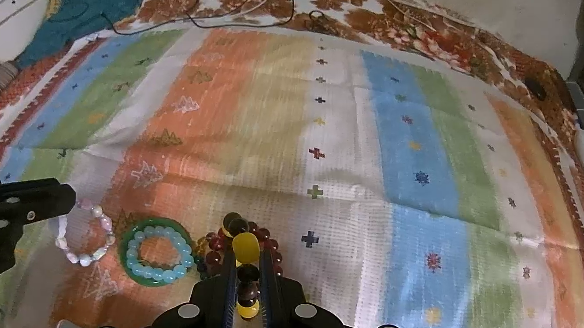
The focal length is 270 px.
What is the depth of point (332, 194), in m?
0.278
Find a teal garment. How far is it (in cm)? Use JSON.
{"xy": [92, 0], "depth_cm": 57.1}
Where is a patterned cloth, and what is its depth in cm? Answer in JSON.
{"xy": [417, 200], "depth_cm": 27.7}
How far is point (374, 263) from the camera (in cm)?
23.6
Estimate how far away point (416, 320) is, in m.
0.204
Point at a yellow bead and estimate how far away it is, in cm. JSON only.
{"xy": [246, 246], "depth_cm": 12.2}
